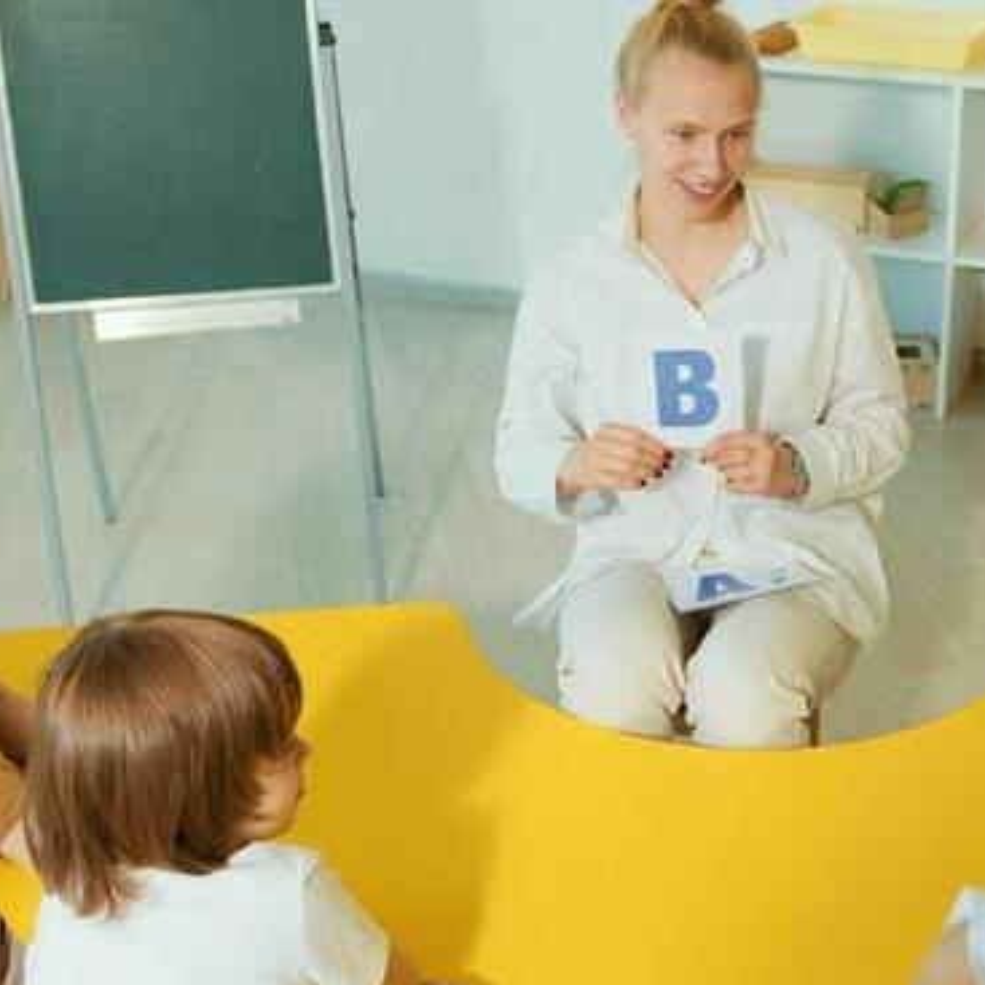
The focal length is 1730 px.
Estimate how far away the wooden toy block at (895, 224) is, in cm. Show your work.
Edges: (867, 219), (928, 224)
True size ≈ 14.6 cm
Size in the image = √((928 - 867)² + (224 - 219)²) = 61 px
Distance from the camera = focal length · true size / size in the image = 1730 · 14.6 / 61 = 414.1 cm
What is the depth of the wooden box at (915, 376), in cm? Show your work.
Edges: (914, 333), (927, 408)
True size ≈ 18.8 cm
Size in the image = √((927 - 914)² + (408 - 333)²) = 76 px
Distance from the camera = focal length · true size / size in the image = 1730 · 18.8 / 76 = 427.9 cm
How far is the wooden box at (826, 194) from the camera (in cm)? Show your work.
Edges: (752, 171), (868, 224)
True size ≈ 30.6 cm
Size in the image = √((868 - 752)² + (224 - 171)²) = 128 px
Distance from the camera = focal length · true size / size in the image = 1730 · 30.6 / 128 = 413.6 cm
